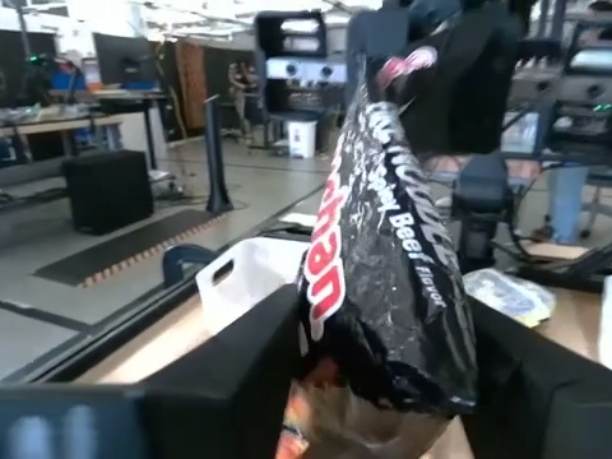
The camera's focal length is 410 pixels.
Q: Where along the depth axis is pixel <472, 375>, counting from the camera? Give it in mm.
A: I'd say 67mm.
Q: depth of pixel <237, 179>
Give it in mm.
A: The depth is 4991mm.
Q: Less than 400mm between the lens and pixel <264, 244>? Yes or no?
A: no
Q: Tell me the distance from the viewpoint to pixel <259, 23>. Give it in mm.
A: About 213mm from the camera.
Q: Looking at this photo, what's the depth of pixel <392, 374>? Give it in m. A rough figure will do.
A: Roughly 0.07m from the viewpoint.
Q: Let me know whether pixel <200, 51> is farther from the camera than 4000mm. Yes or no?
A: yes
